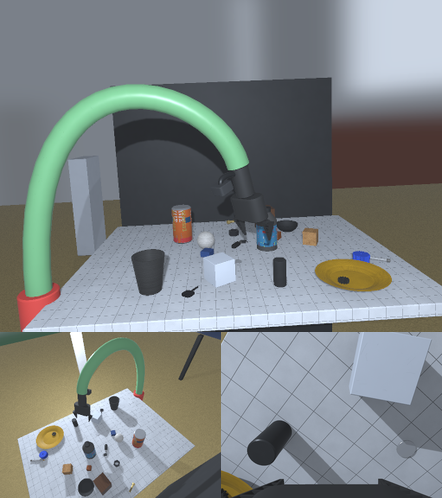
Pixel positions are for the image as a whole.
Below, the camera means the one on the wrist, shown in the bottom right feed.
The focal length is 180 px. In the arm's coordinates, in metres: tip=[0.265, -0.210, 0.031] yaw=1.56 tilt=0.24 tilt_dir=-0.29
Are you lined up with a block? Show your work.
Block: pixel (388, 366)
Spot straight below the gripper: (336, 435)
Gap right in the picture ≈ 0.048 m
Gap up in the picture ≈ 0.093 m
Picture right, in the arm's axes = (cos(yaw), sin(yaw)) = (cos(1.56), sin(1.56)) = (0.011, 1.000)
Picture up, in the arm's axes = (-sin(yaw), cos(yaw)) = (-1.000, 0.011)
Move = gap right · picture right + gap up · picture up = 0.048 · (0.011, 1.000) + 0.093 · (-1.000, 0.011) = (-0.092, 0.049) m
Goal = tip + move = (0.265, -0.210) + (-0.092, 0.049) = (0.173, -0.161) m
Distance to move = √((-0.092)² + 0.049²) = 0.104 m
Lined up (within 0.02 m)? 0.104 ≥ 0.02, so no
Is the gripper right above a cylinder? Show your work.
Cylinder: pixel (269, 443)
Spot straight below the gripper: (336, 435)
Gap right in the picture ≈ -0.066 m
Gap up in the picture ≈ 0.016 m, ignoring height (the point only appears below the landing spot because of the viewpoint)
Picture right, in the arm's axes = (cos(yaw), sin(yaw)) = (cos(1.56), sin(1.56)) = (0.011, 1.000)
Picture up, in the arm's axes = (-sin(yaw), cos(yaw)) = (-1.000, 0.011)
Move = gap right · picture right + gap up · picture up = -0.066 · (0.011, 1.000) + 0.016 · (-1.000, 0.011) = (-0.017, -0.066) m
Goal = tip + move = (0.265, -0.210) + (-0.017, -0.066) = (0.248, -0.276) m
Distance to move = √((-0.017)² + (-0.066)²) = 0.068 m
Lined up (within 0.02 m)? 0.068 ≥ 0.02, so no
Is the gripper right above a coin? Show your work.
Coin: pixel (406, 448)
Spot straight below the gripper: (336, 435)
Gap right in the picture ≈ 0.095 m
Gap up in the picture ≈ -0.016 m
Picture right, in the arm's axes = (cos(yaw), sin(yaw)) = (cos(1.56), sin(1.56)) = (0.011, 1.000)
Picture up, in the arm's axes = (-sin(yaw), cos(yaw)) = (-1.000, 0.011)
Move = gap right · picture right + gap up · picture up = 0.095 · (0.011, 1.000) + (-0.016) · (-1.000, 0.011) = (0.017, 0.095) m
Goal = tip + move = (0.265, -0.210) + (0.017, 0.095) = (0.282, -0.115) m
Distance to move = √(0.017² + 0.095²) = 0.097 m
Lined up (within 0.02 m)? 0.097 ≥ 0.02, so no
